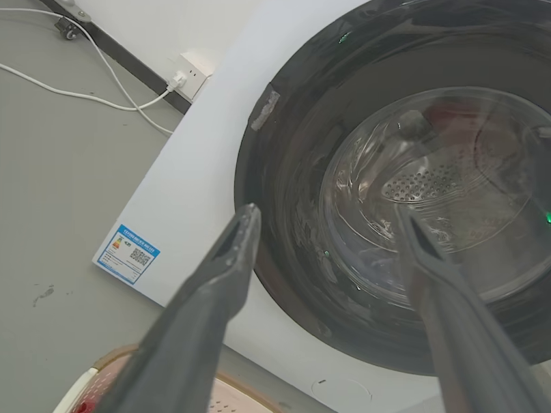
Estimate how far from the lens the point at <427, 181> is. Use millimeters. 423 millimeters
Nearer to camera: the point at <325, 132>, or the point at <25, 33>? the point at <325, 132>
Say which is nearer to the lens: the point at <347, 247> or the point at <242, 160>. the point at <242, 160>
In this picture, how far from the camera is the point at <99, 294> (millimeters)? 614 millimeters
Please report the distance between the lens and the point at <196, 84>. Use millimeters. 1029 millimeters
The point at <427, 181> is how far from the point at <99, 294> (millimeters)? 557 millimeters
